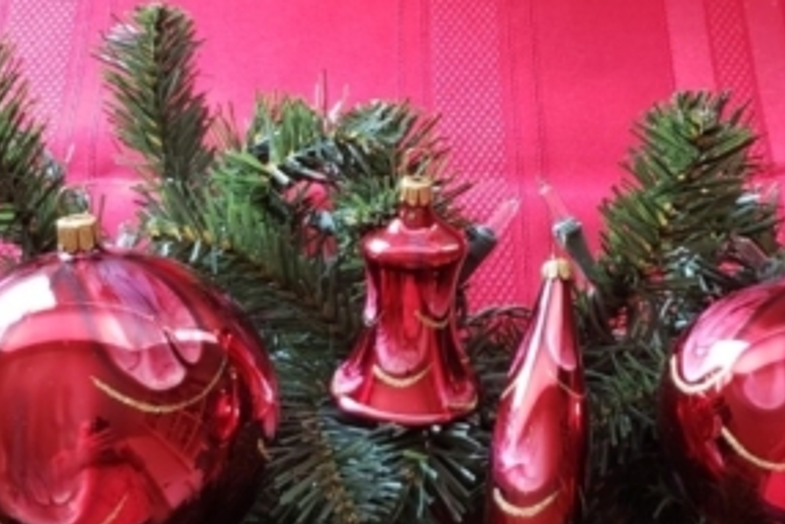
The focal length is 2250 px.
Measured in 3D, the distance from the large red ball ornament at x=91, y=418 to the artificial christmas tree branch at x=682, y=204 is seven inches.
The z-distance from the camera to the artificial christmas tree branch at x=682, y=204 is twenty-five inches.
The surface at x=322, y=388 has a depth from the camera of twenty-six inches.
